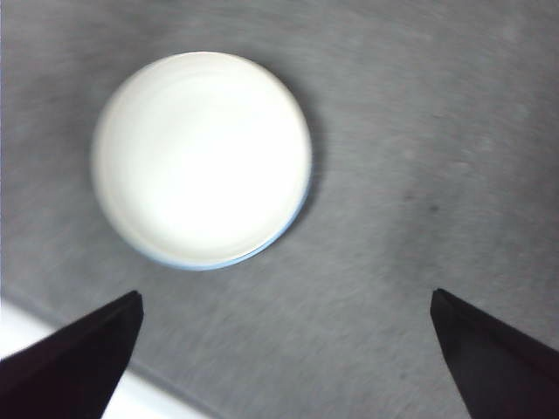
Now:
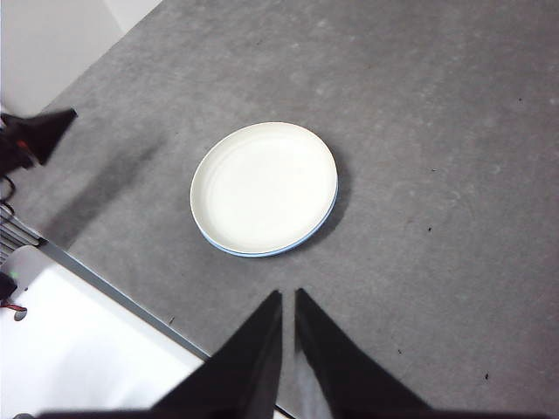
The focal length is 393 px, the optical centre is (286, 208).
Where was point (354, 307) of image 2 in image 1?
[344, 323]
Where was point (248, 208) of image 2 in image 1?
[186, 189]
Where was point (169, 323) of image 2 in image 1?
hidden
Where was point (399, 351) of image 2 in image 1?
[403, 375]
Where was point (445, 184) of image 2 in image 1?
[454, 138]
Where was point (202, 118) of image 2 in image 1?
[90, 34]
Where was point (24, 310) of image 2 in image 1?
out of view
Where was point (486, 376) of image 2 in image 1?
hidden
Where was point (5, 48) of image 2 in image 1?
out of view
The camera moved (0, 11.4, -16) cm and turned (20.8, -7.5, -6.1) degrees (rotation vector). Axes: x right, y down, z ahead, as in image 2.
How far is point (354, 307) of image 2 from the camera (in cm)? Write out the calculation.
Same point in image 1: (344, 323)
Lens distortion: small
With the camera's turn undone = (344, 323) rotated by (-20.8, 7.5, 6.1) degrees = (392, 523)
Parallax in y = 523 - 307 = 216 px
Pixels from centre = 523 - 208 = 315 px
Depth = (focal length * move down - pixels from centre * move ahead) / parallax = (393 * 11.4 - 315 * (-16)) / 216 = (4480.2 - (-5040)) / 216 = 9520.2 / 216 = 44.1 cm
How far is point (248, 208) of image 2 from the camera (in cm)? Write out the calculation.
Same point in image 1: (186, 189)
Lens distortion: small
With the camera's turn undone = (186, 189) rotated by (-20.8, 7.5, 6.1) degrees = (231, 326)
Parallax in y = 326 - 208 = 118 px
Pixels from centre = 326 - 208 = 118 px
Depth = (focal length * move down - pixels from centre * move ahead) / parallax = (393 * 11.4 - 118 * (-16)) / 118 = (4480.2 - (-1888)) / 118 = 6368.2 / 118 = 54.0 cm
